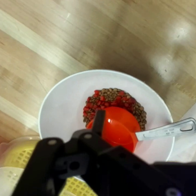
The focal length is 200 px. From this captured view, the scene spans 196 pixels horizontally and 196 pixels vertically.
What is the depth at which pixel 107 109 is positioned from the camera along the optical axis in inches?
10.90

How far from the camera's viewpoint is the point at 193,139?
30.9 centimetres

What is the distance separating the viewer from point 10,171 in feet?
1.099

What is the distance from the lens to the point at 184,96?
286 millimetres

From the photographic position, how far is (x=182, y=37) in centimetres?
25.5

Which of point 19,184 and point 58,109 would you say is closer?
point 19,184

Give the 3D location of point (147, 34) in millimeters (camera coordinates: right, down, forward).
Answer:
(67, -86, 265)

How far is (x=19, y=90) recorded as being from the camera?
34.7cm

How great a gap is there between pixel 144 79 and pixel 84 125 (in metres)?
0.118

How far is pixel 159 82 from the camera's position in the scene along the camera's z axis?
0.941 ft

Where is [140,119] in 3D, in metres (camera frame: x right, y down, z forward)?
(0.062, 0.032, 0.287)

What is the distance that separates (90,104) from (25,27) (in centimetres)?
14.4

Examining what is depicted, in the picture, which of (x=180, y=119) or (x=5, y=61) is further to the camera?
(x=5, y=61)

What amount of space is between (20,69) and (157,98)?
22.1cm

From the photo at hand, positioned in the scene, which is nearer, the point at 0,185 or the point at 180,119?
the point at 180,119

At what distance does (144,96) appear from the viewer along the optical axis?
0.866 feet

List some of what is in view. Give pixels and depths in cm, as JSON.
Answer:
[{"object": "white bowl", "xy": [65, 109], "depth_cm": 29.3}, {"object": "scoop", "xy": [119, 126], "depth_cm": 26.1}]

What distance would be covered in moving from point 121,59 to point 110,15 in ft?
0.199
